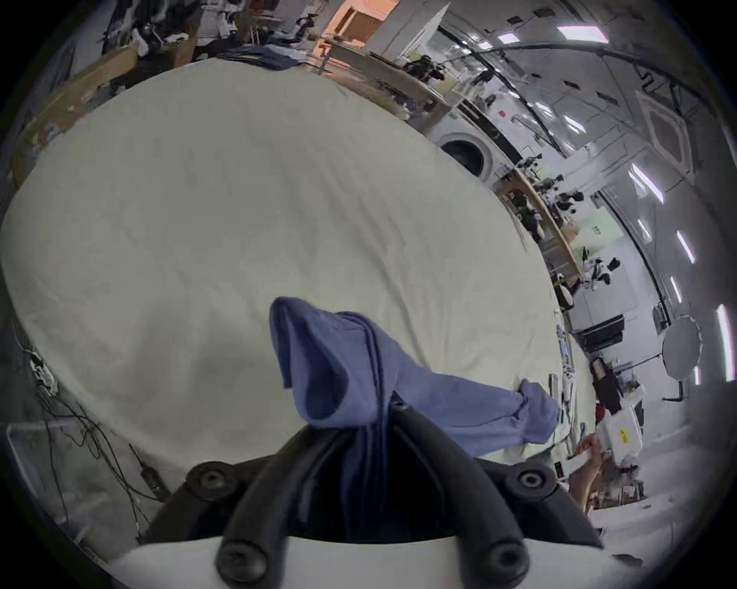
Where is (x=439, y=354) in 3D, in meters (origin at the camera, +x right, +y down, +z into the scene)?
(0.098, 0.083, 0.288)

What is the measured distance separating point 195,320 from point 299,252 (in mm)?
131

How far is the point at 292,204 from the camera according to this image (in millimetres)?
254

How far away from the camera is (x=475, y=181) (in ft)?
2.709

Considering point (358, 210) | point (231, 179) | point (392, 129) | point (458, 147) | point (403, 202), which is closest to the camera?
point (231, 179)

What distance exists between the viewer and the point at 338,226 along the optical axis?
28.0 centimetres

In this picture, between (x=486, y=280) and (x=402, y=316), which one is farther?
(x=486, y=280)

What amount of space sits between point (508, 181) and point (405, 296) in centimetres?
157.8

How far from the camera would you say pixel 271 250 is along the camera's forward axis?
217mm

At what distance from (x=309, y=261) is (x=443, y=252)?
0.261 m

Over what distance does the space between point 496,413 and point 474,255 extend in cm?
34.0

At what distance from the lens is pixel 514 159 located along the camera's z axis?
3.426 ft

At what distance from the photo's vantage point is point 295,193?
0.864ft

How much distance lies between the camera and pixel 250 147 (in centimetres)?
25.0

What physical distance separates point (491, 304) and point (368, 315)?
317mm

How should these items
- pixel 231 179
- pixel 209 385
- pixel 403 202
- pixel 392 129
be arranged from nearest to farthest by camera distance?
pixel 209 385
pixel 231 179
pixel 403 202
pixel 392 129

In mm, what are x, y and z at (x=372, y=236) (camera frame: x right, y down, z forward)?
(5, -84, 306)

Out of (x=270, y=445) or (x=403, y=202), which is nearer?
(x=270, y=445)

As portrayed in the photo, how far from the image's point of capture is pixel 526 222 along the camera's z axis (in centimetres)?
337.0

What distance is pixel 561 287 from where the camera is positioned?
289.1 cm

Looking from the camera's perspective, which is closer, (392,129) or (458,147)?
(392,129)

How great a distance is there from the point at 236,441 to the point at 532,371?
62.8 centimetres

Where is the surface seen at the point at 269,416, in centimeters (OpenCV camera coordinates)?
(-8.6, 10.4, 15.7)
